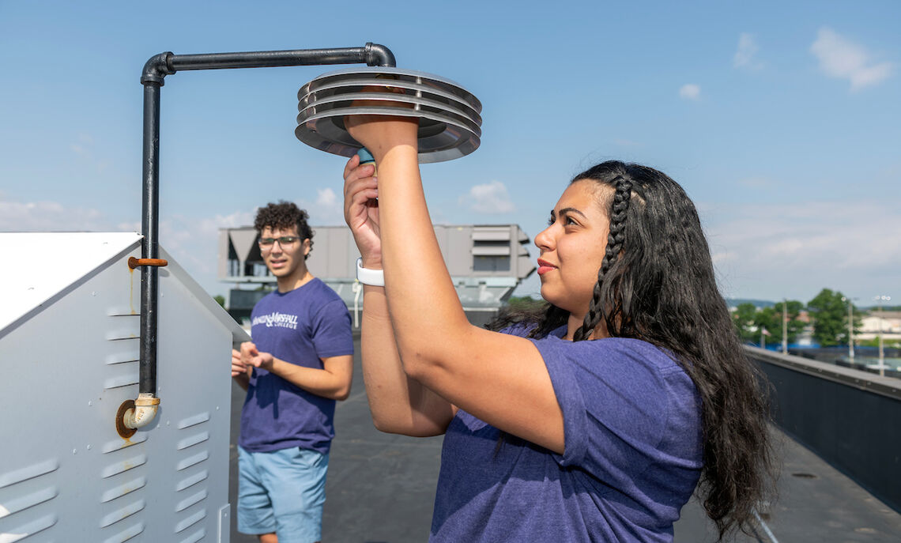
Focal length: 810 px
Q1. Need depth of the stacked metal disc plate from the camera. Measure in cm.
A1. 121 cm.

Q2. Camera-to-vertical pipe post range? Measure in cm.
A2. 159 cm.

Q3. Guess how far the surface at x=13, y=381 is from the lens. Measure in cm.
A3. 131 cm.

